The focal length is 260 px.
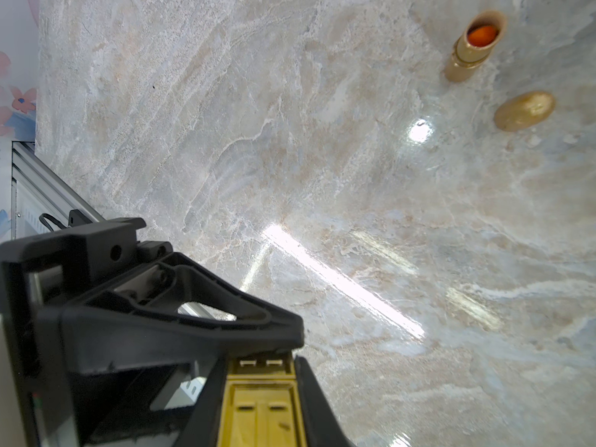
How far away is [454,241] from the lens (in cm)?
21.3

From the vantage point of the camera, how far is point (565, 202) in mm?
190

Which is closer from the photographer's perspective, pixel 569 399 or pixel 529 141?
pixel 529 141

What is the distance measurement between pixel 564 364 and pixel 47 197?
26.49 inches

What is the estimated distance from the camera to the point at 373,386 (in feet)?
0.849

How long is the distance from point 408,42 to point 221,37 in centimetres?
16.7

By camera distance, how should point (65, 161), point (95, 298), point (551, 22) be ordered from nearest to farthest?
1. point (95, 298)
2. point (551, 22)
3. point (65, 161)

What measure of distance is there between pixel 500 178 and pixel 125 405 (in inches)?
9.86

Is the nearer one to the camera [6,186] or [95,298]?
[95,298]

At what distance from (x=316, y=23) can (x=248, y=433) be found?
254 mm

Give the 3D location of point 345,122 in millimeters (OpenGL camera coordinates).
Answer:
(38, 79, -222)

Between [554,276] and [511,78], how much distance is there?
127 mm

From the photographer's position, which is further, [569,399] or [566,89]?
[569,399]

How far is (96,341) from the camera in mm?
73

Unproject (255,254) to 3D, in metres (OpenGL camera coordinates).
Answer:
(-0.049, -0.032, -0.277)

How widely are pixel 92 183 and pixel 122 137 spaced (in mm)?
102

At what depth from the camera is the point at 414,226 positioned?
0.220m

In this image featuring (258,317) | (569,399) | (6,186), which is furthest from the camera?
(6,186)

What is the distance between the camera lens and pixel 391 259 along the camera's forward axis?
0.231 metres

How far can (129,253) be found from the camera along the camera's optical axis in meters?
0.117

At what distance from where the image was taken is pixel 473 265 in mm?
213

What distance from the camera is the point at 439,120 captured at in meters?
0.202

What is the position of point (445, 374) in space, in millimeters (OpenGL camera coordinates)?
(122, -119, -235)
